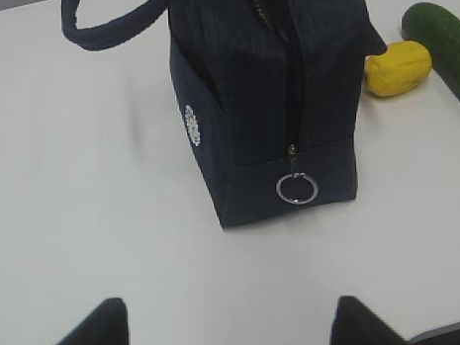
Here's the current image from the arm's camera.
**Question:** How far do the arm's fingertips sit from the small white round logo at x=190, y=116, in m? Format: JSON
**Answer:** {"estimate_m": 0.31}

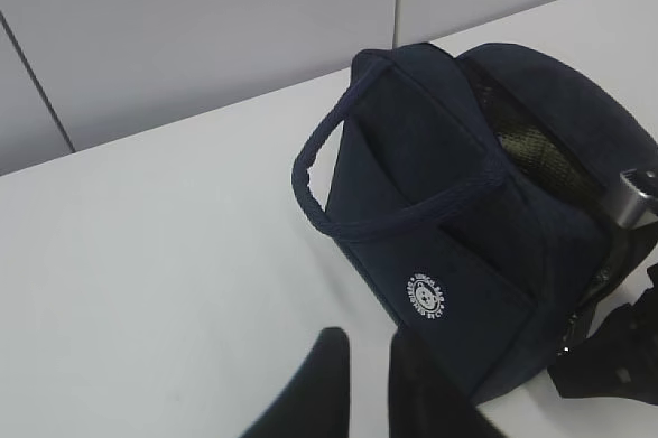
**Question:** How far do the arm's fingertips sit from the bag at x=479, y=161, in m? Format: JSON
**Answer:** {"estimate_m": 0.19}

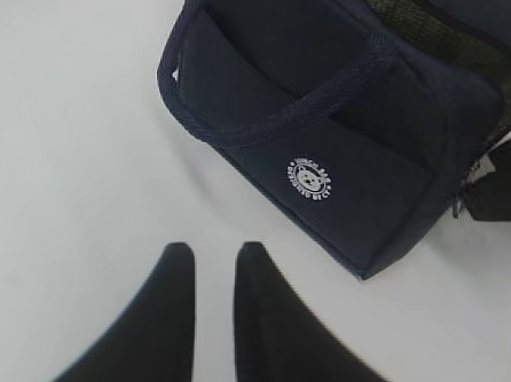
**Question:** How far do the arm's fingertips sit from the bag at x=355, y=50, in m? Format: JSON
**Answer:** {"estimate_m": 0.20}

